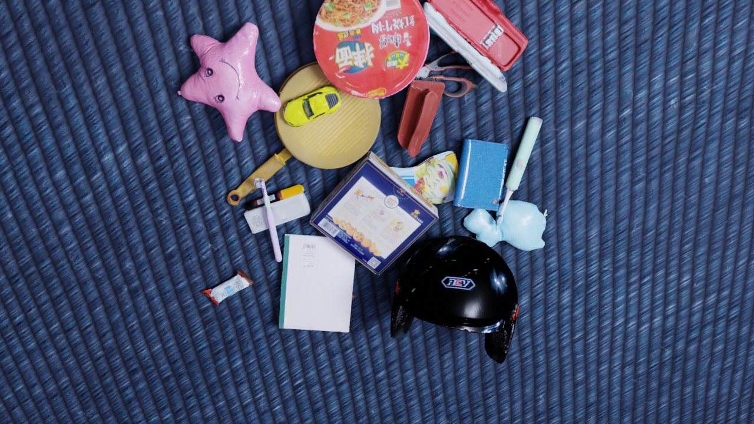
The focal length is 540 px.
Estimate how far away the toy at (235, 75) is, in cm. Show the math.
Edge pixels: (204, 35), (238, 141)
Physical span ≈ 19.6 cm
Span in pixels = √((238 - 204)² + (141 - 35)²) = 111 px
Depth = focal length · physical span / span in pixels = 540 · 19.6 / 111 = 95.4 cm
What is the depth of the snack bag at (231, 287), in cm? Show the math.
Edge pixels: (209, 298), (247, 276)
Physical span ≈ 9.1 cm
Span in pixels = √((247 - 209)² + (298 - 276)²) = 44 px
Depth = focal length · physical span / span in pixels = 540 · 9.1 / 44 = 111.7 cm
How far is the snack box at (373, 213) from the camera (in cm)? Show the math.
Edge pixels: (339, 182), (411, 245)
Physical span ≈ 18.5 cm
Span in pixels = √((411 - 339)² + (245 - 182)²) = 96 px
Depth = focal length · physical span / span in pixels = 540 · 18.5 / 96 = 104.1 cm
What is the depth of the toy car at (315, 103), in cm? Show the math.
Edge pixels: (283, 118), (339, 94)
Physical span ≈ 10.5 cm
Span in pixels = √((339 - 283)² + (118 - 94)²) = 61 px
Depth = focal length · physical span / span in pixels = 540 · 10.5 / 61 = 93.0 cm
